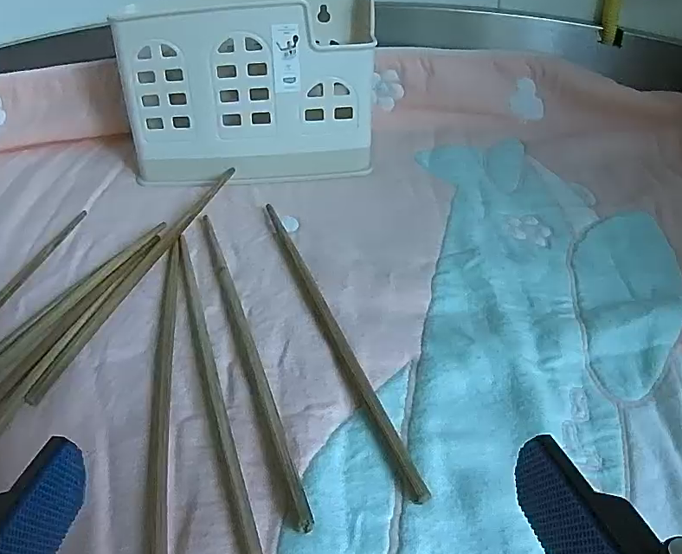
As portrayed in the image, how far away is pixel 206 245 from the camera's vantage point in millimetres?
344

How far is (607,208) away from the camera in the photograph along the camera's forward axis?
390 mm

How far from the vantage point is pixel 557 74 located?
18.68 inches

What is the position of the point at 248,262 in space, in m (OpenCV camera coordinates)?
(-0.057, -0.009, 0.328)

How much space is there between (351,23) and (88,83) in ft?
0.87

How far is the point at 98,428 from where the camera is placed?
0.23m

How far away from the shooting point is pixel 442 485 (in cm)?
20.9

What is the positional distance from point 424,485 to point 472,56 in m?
0.41

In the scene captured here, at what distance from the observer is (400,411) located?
241 mm

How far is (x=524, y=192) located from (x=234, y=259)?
23.4 cm

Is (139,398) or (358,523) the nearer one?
(358,523)

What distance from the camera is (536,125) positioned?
49.8cm

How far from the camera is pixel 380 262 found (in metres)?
0.33

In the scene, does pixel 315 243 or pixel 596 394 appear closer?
pixel 596 394

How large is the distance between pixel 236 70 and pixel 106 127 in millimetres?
196

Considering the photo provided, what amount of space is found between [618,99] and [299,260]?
0.38m

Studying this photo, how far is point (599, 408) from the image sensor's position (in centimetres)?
23.8

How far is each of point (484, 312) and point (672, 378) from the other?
0.382 ft

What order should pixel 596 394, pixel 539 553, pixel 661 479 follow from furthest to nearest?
pixel 596 394 > pixel 661 479 > pixel 539 553

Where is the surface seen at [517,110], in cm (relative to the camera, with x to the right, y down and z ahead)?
(17.9, -16.7, 49.7)

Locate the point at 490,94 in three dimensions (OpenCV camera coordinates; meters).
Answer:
(0.149, -0.178, 0.489)

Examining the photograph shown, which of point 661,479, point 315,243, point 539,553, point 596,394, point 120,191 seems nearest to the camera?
point 539,553

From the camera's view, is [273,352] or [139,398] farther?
[273,352]
